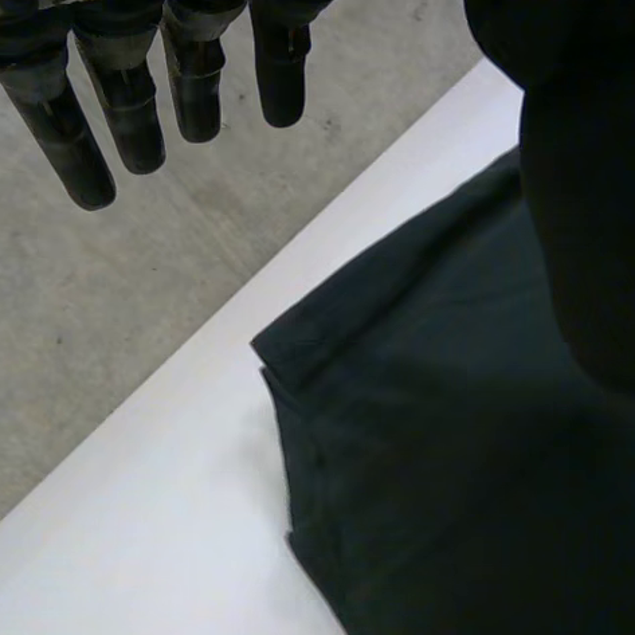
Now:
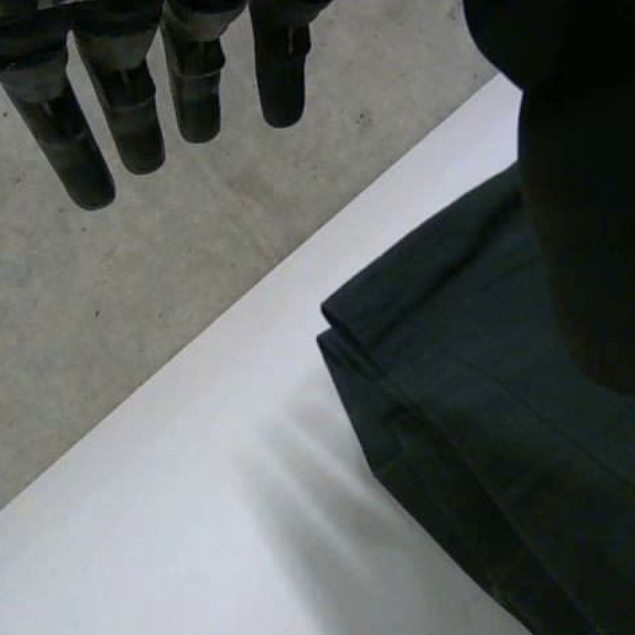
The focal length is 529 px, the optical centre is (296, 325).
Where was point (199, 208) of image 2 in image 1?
[163, 225]
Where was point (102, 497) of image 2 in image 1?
[65, 542]
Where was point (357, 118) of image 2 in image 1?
[324, 125]
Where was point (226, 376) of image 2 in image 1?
[195, 402]
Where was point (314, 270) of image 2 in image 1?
[286, 284]
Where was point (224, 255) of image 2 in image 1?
[192, 273]
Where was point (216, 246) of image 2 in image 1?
[183, 263]
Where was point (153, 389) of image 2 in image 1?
[122, 419]
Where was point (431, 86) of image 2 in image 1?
[399, 88]
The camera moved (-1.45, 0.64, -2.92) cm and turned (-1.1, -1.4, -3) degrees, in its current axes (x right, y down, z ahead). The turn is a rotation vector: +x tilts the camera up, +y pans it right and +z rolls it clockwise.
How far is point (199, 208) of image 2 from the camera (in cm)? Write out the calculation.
Same point in image 1: (163, 225)
Lens distortion: small
Corrected for the turn = (163, 225) rotated by (1.1, 1.4, 3) degrees = (182, 209)
Parallax in x = 182 - 199 = -17 px
Pixels from centre = 182 - 296 = -114 px
Depth = (focal length · move right - pixels from centre · move ahead) / parallax = (529 · (-1.45) - (-114) · (-2.92)) / (-17) = (-767.05 - 332.88) / (-17) = -1099.93 / (-17) = 64.7 cm
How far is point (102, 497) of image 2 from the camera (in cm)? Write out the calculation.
Same point in image 1: (65, 542)
Lens distortion: small
Corrected for the turn = (65, 542) rotated by (1.1, 1.4, 3) degrees = (71, 516)
Parallax in x = 71 - 102 = -31 px
Pixels from centre = 71 - 296 = -225 px
Depth = (focal length · move right - pixels from centre · move ahead) / parallax = (529 · (-1.45) - (-225) · (-2.92)) / (-31) = (-767.05 - 657) / (-31) = -1424.05 / (-31) = 45.9 cm
